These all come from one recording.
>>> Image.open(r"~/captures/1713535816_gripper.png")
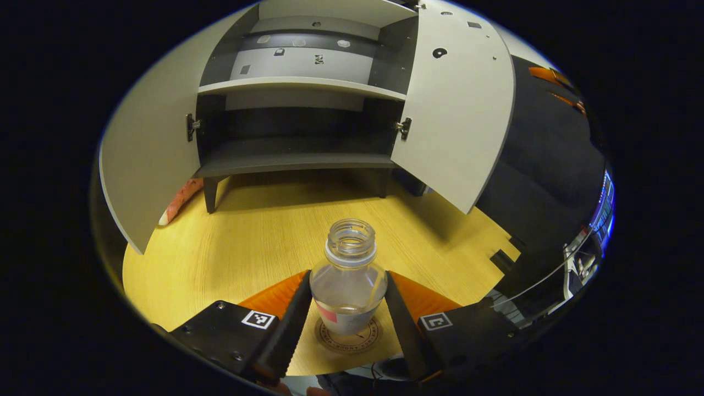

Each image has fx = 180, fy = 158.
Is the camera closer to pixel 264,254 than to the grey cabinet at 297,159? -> Yes
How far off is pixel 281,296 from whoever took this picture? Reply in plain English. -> Looks like 10 centimetres.
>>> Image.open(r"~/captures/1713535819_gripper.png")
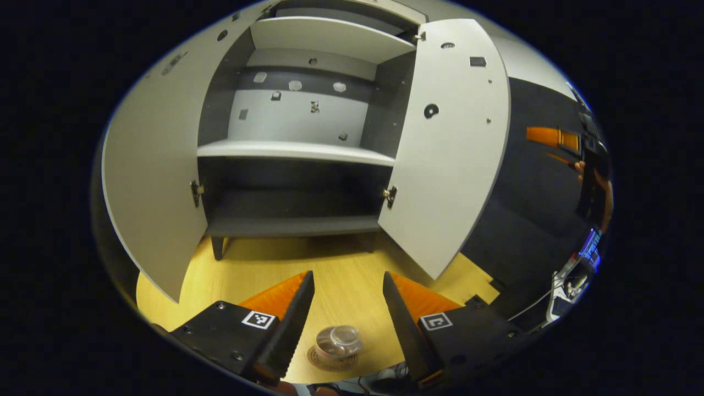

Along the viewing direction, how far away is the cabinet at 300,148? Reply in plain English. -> Somewhere near 35 centimetres.
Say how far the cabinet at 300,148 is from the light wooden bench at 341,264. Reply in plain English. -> I'd say 35 centimetres.
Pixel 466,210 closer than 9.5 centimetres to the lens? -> No
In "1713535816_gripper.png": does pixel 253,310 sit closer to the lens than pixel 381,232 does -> Yes
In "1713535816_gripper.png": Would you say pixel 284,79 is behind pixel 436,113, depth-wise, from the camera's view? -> No
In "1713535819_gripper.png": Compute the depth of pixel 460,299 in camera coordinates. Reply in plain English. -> Maybe 36 centimetres.
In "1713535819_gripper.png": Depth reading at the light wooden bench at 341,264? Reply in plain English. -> Depth: 46 centimetres.
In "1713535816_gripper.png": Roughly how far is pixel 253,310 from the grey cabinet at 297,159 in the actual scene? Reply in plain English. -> I'd say 34 centimetres.
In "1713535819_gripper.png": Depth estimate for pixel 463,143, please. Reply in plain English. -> I'd estimate 24 centimetres.
